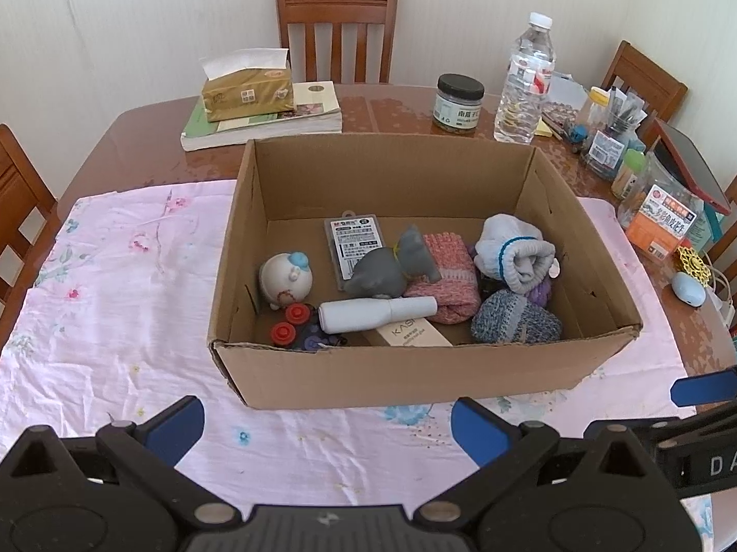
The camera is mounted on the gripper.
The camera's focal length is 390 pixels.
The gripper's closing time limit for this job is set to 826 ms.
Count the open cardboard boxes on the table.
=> There is one open cardboard box on the table.
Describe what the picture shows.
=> A robot gripper faces a dining table where a cardboard box holds rolled fabric items, toys and other small objects, with a tissue pack, jars and a water bottle behind it.
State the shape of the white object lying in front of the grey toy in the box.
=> A long cylinder with a narrower end
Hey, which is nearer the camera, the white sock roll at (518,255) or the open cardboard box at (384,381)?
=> open cardboard box
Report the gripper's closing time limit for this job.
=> The closing time limit is 826 ms.
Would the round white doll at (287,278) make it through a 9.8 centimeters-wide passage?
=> Yes
